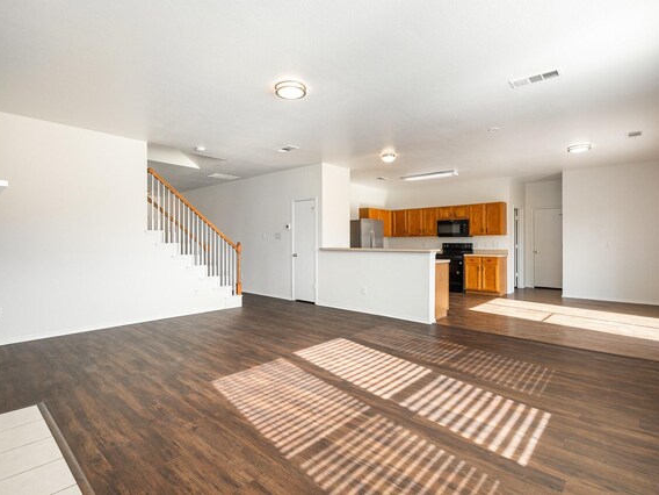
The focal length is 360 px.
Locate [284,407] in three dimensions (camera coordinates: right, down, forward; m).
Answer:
(-0.34, 1.22, 2.71)

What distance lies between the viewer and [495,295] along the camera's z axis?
8083 millimetres

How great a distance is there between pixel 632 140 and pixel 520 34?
4.12 m

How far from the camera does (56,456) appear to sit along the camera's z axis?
83.4 inches

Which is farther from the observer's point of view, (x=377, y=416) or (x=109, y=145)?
(x=109, y=145)

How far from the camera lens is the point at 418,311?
5.55 metres

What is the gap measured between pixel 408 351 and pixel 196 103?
3699 millimetres

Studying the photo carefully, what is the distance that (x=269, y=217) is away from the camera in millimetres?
7917

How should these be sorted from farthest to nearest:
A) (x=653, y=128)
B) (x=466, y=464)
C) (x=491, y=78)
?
(x=653, y=128) → (x=491, y=78) → (x=466, y=464)

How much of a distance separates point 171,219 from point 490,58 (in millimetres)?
5369

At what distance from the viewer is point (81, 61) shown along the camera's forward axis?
10.1 feet

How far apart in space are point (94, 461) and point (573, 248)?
8.65 metres

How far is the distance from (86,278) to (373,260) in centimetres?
433

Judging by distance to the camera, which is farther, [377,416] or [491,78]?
[491,78]

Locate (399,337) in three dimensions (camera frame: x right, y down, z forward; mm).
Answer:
(922, 1181, 4679)

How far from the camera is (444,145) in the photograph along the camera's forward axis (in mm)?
5663

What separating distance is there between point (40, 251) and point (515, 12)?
18.7ft

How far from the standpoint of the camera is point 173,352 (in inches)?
158

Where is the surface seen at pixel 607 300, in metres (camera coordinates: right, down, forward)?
(5.64, 1.07, 7.25)

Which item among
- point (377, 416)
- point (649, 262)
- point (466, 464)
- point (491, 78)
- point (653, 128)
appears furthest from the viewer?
point (649, 262)

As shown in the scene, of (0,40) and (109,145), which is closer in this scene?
(0,40)

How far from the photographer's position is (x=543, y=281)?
361 inches

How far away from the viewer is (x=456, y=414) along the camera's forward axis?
8.50ft
